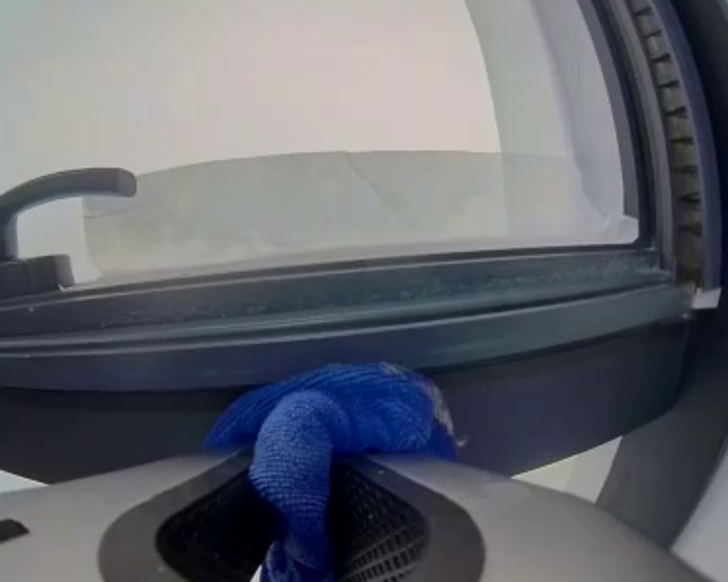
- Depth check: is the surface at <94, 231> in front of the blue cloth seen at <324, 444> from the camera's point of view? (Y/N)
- N
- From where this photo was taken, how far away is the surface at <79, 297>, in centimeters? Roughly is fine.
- 9 centimeters
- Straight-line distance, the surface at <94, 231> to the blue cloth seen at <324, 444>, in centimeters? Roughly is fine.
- 19 centimeters
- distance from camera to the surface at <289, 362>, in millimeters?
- 95 millimeters
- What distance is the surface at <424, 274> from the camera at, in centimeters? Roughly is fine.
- 11 centimeters
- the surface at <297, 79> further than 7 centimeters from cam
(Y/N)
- Y
